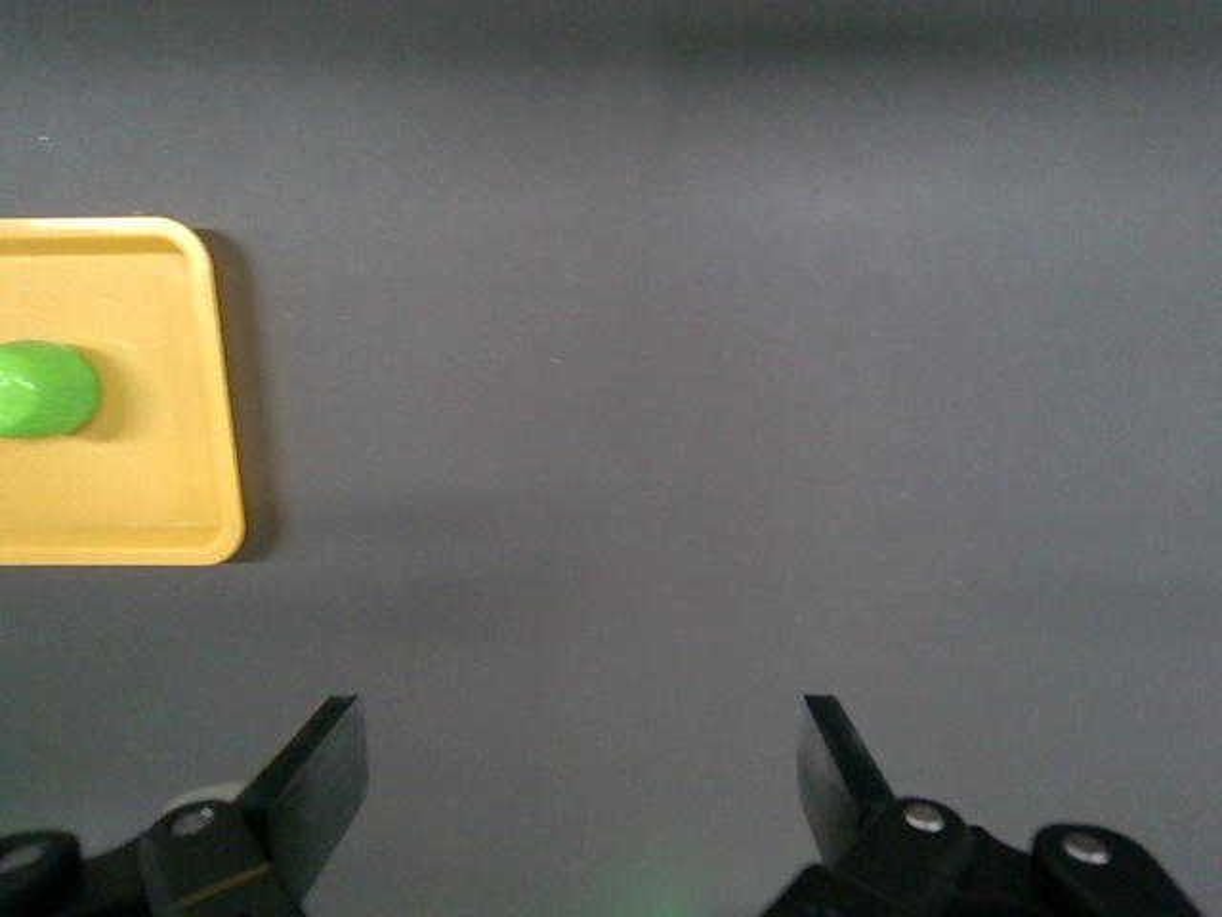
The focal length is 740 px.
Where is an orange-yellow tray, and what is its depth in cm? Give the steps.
Pixel: (138, 488)
Opposite edges: (122, 218), (122, 562)
Apparent span = 562 - 218 = 344 px
True span ≈ 26.6 cm
Depth = focal length · true span / apparent span = 740 · 26.6 / 344 = 57.2 cm
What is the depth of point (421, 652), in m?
0.622
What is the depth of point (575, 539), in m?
0.596
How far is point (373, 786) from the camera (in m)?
0.652
